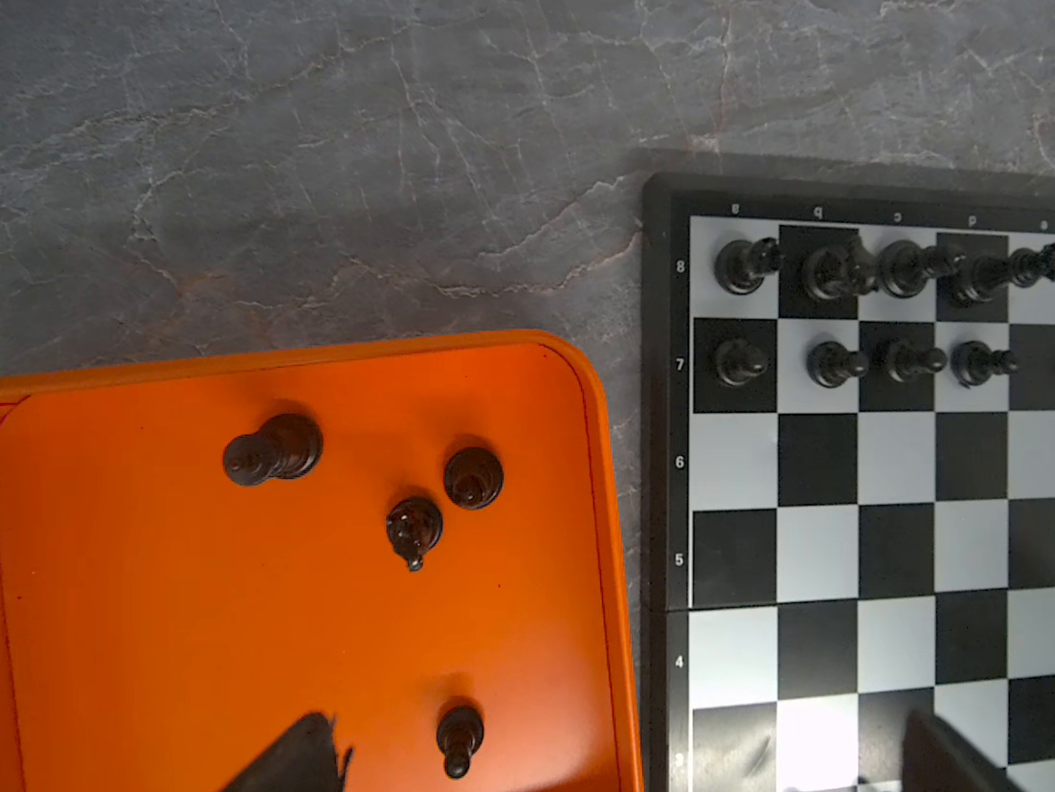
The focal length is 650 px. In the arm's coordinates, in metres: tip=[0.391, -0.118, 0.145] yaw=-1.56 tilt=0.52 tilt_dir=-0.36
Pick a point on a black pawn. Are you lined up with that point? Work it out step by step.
Black pawn: at (836, 363)
Spot straight below the gripper: (539, 537)
Offset right in the picture ≈ 0.099 m
Offset up in the picture ≈ 0.057 m
Picture right, in the arm's axes = (cos(yaw), sin(yaw)) = (cos(-1.56), sin(-1.56)) = (0.011, -1.000)
Picture up, in the arm's axes = (-sin(yaw), cos(yaw)) = (1.000, 0.011)
Move = offset right × picture right + offset up × picture up = 0.099 × (0.011, -1.000) + 0.057 × (1.000, 0.011) = (0.058, -0.098) m
Target = tip + move = (0.391, -0.118) + (0.058, -0.098) = (0.449, -0.216) m
Length of the move = √(0.058² + (-0.098)²) = 0.114 m
Lined up (within 0.02 m)? 0.114 ≥ 0.02, so no
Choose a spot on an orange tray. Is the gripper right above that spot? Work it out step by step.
Orange tray: at (83, 619)
Spot straight below the gripper: (539, 537)
Offset right in the picture ≈ -0.141 m
Offset up in the picture ≈ -0.017 m
Picture right, in the arm's axes = (cos(yaw), sin(yaw)) = (cos(-1.56), sin(-1.56)) = (0.011, -1.000)
Picture up, in the arm's axes = (-sin(yaw), cos(yaw)) = (1.000, 0.011)
Move = offset right × picture right + offset up × picture up = -0.141 × (0.011, -1.000) + (-0.017) × (1.000, 0.011) = (-0.019, 0.141) m
Target = tip + move = (0.391, -0.118) + (-0.019, 0.141) = (0.372, 0.023) m
Length of the move = √((-0.019)² + 0.141²) = 0.142 m
Lined up (within 0.02 m)? 0.142 ≥ 0.02, so no
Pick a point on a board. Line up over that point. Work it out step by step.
Board: at (1002, 554)
Spot straight below the gripper: (539, 537)
Offset right in the picture ≈ 0.176 m
Offset up in the picture ≈ -0.012 m
Picture right, in the arm's axes = (cos(yaw), sin(yaw)) = (cos(-1.56), sin(-1.56)) = (0.011, -1.000)
Picture up, in the arm's axes = (-sin(yaw), cos(yaw)) = (1.000, 0.011)
Move = offset right × picture right + offset up × picture up = 0.176 × (0.011, -1.000) + (-0.012) × (1.000, 0.011) = (-0.010, -0.176) m
Target = tip + move = (0.391, -0.118) + (-0.010, -0.176) = (0.381, -0.294) m
Length of the move = √((-0.010)² + (-0.176)²) = 0.176 m
Lined up already (within 0.02 m)? 0.176 ≥ 0.02, so no
